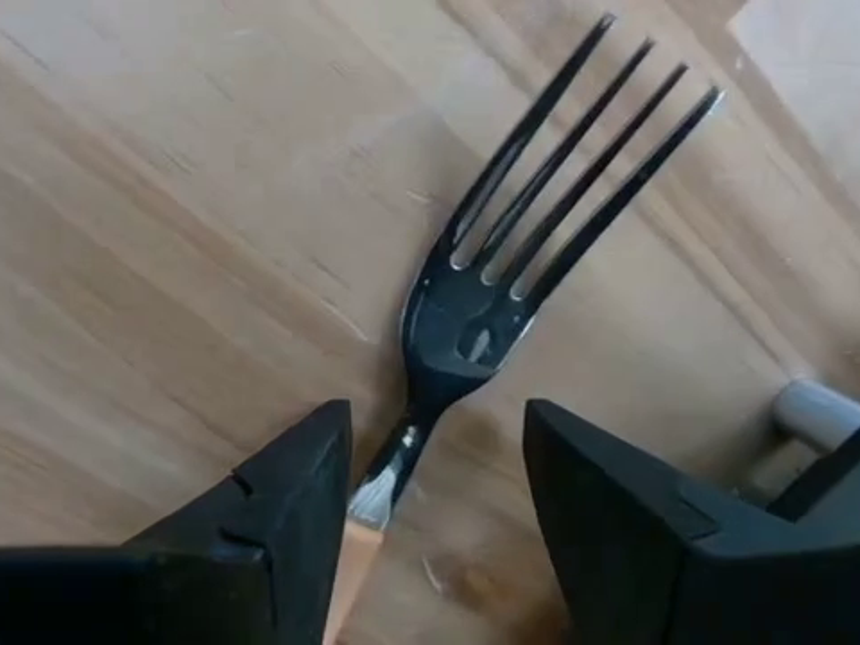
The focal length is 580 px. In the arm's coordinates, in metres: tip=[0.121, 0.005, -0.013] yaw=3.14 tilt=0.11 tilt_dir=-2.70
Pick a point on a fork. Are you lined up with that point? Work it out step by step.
Fork: at (513, 287)
Spot straight below the gripper: (441, 424)
Error right in the image ≈ 0.011 m
Error up in the image ≈ 0.026 m
Image right, in the arm's axes = (cos(yaw), sin(yaw)) = (cos(3.14), sin(3.14)) = (-1.000, 0.002)
Image up, in the arm's axes = (-sin(yaw), cos(yaw)) = (-0.002, -1.000)
Move = error right × image right + error up × image up = 0.011 × (-1.000, 0.002) + 0.026 × (-0.002, -1.000) = (-0.011, -0.026) m
Target = tip + move = (0.121, 0.005) + (-0.011, -0.026) = (0.110, -0.021) m
Length of the move = √((-0.011)² + (-0.026)²) = 0.028 m
Lined up (within 0.02 m)? 0.028 ≥ 0.02, so no
